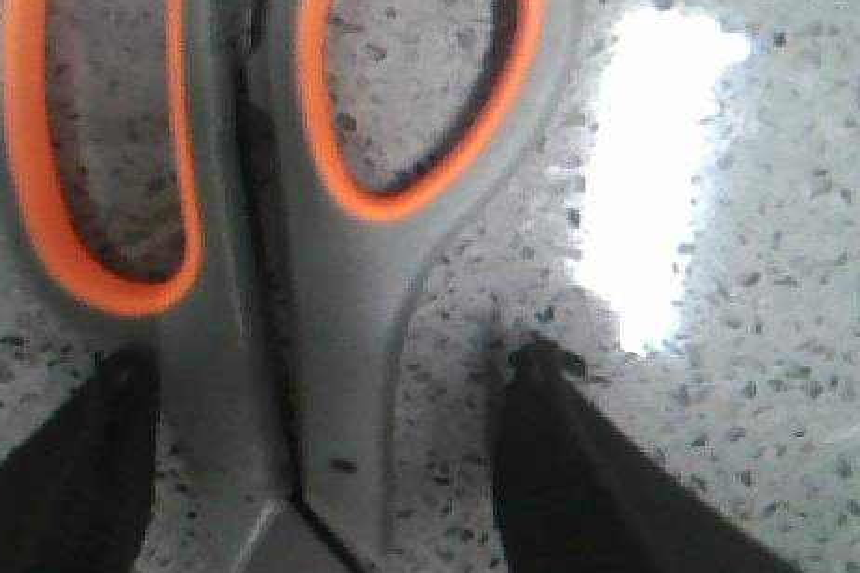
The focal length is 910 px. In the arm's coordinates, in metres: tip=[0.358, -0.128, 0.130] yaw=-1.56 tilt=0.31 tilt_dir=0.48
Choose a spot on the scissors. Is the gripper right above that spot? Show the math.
Scissors: pixel (296, 510)
Going straight down, the gripper lands at: (331, 409)
Offset right in the image ≈ -0.004 m
Offset up in the image ≈ -0.015 m
Image right, in the arm's axes = (cos(yaw), sin(yaw)) = (cos(-1.56), sin(-1.56)) = (0.011, -1.000)
Image up, in the arm's axes = (-sin(yaw), cos(yaw)) = (1.000, 0.011)
Move = offset right · image right + offset up · image up = -0.004 · (0.011, -1.000) + (-0.015) · (1.000, 0.011) = (-0.015, 0.004) m
Target = tip + move = (0.358, -0.128) + (-0.015, 0.004) = (0.343, -0.124) m
Length of the move = √((-0.015)² + 0.004²) = 0.016 m
Lined up (within 0.02 m)? 0.016 < 0.02, so yes
